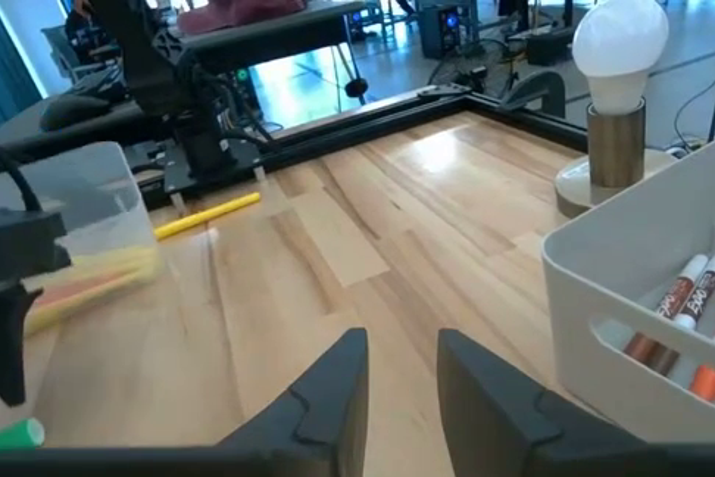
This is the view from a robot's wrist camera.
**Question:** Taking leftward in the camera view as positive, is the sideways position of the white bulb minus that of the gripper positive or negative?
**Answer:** negative

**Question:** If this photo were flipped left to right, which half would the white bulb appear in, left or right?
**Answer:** left

